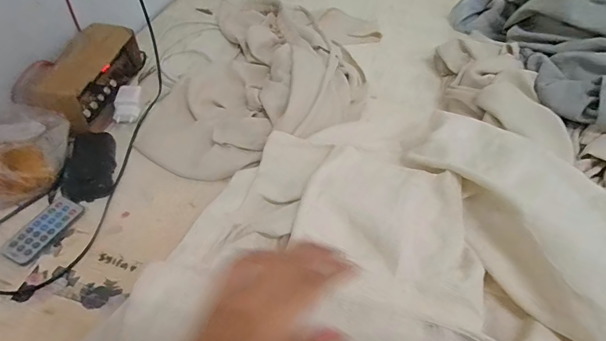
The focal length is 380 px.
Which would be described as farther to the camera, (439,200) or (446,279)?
(439,200)

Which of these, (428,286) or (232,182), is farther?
(232,182)

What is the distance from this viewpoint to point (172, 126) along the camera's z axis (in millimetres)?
538

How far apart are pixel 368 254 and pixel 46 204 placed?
38.0cm

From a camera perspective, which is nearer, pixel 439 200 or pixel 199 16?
pixel 439 200

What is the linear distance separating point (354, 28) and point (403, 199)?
0.455 metres

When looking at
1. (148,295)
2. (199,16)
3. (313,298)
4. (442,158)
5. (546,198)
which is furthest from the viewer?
(199,16)

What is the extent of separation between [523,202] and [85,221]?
48.5 cm

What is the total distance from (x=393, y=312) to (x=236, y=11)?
2.004 feet

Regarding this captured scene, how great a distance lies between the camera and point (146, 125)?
546 mm

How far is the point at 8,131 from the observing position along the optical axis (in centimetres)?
43.8

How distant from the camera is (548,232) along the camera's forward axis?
1.185ft

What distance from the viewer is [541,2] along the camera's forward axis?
64.7 centimetres

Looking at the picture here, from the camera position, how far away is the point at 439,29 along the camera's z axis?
0.769 m

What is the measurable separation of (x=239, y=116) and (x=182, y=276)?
0.263 metres

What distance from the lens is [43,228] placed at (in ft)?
1.407

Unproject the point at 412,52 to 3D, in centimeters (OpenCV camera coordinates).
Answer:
(20.8, -22.5, 71.8)

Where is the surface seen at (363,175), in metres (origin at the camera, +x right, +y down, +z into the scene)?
(0.074, 0.006, 0.458)

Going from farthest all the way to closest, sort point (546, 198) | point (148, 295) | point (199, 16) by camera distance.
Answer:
point (199, 16) > point (546, 198) > point (148, 295)

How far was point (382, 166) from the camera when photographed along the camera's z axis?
48.5 centimetres

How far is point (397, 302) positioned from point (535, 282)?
140mm

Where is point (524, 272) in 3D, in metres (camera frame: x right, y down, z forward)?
(0.222, 0.102, 0.379)

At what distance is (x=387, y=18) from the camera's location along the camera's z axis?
0.783 m
